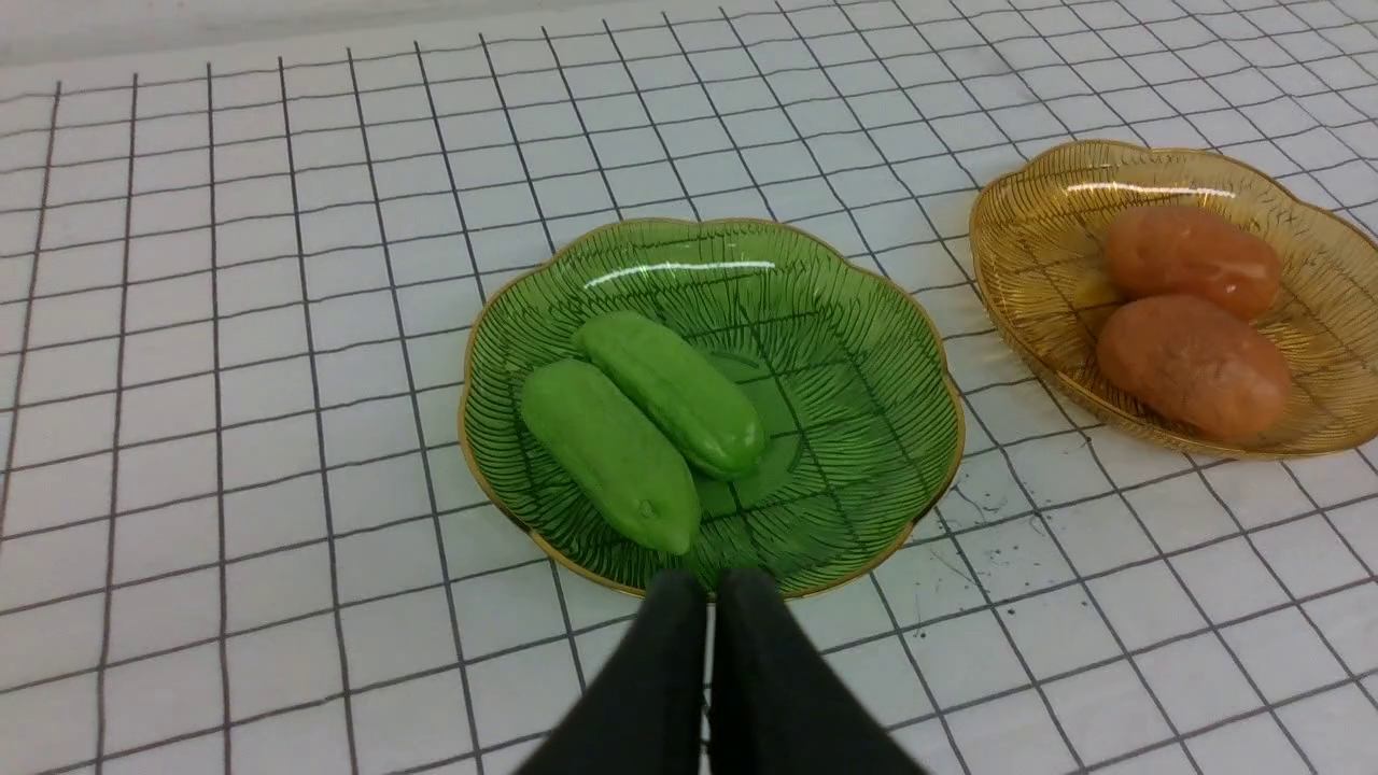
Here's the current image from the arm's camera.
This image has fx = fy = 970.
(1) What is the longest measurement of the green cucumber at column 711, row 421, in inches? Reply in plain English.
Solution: Maybe 4.4 in.
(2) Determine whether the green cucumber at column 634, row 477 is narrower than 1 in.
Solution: nope
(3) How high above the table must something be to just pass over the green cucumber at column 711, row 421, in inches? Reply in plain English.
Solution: It reaches 1.9 in.
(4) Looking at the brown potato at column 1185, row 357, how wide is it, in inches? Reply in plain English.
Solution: roughly 2.4 in
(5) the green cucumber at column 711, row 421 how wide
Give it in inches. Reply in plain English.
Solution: Probably around 1.5 in.
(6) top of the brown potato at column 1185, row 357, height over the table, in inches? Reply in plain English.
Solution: Its top is 2.3 in up.
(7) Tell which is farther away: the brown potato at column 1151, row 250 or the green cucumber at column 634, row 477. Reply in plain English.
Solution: The brown potato is more distant.
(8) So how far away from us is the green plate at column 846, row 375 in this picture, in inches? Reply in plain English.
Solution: 21.2 in, roughly.
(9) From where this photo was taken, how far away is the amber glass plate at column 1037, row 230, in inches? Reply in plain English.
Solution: The depth is 24.1 in.
